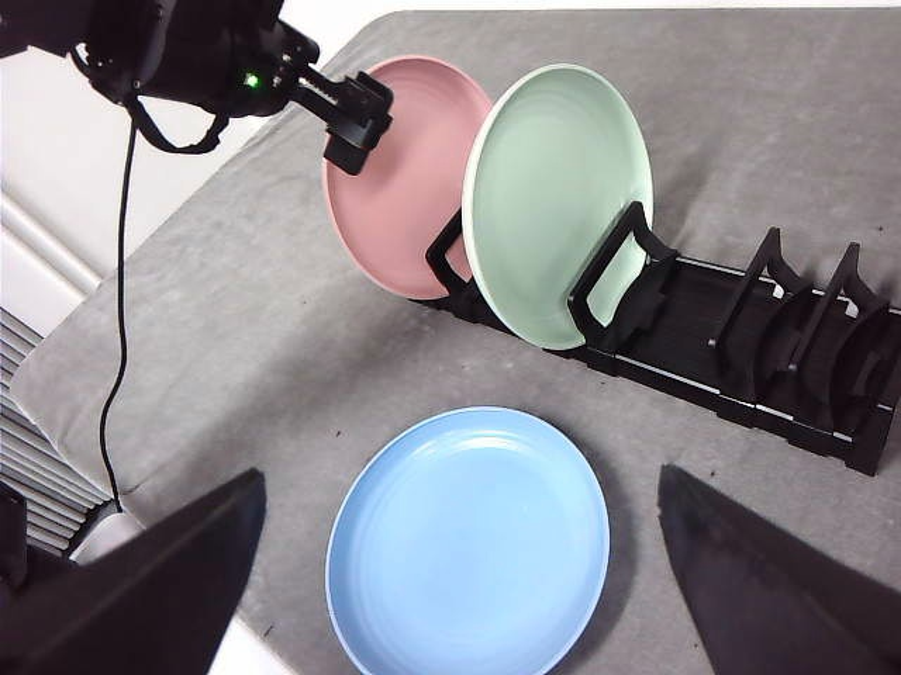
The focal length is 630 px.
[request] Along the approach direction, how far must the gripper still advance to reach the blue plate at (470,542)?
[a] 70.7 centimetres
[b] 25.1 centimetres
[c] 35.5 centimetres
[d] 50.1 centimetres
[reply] [b] 25.1 centimetres
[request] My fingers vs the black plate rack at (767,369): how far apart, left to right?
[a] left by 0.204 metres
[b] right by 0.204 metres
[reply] [b] right by 0.204 metres
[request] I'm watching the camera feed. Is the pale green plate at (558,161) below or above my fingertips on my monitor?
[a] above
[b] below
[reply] [a] above
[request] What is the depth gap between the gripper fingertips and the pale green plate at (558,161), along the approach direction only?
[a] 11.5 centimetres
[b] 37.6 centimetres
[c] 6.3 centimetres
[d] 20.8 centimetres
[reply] [b] 37.6 centimetres
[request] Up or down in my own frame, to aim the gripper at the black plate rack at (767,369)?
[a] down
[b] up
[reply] [a] down
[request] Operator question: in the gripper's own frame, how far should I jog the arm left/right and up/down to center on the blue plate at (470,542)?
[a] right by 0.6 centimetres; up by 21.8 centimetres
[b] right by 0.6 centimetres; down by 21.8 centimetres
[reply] [b] right by 0.6 centimetres; down by 21.8 centimetres
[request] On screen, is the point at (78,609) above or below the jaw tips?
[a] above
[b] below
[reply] [b] below
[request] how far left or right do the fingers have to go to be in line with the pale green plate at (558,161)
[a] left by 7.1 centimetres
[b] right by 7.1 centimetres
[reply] [b] right by 7.1 centimetres
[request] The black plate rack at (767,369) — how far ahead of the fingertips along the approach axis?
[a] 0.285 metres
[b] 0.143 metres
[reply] [a] 0.285 metres
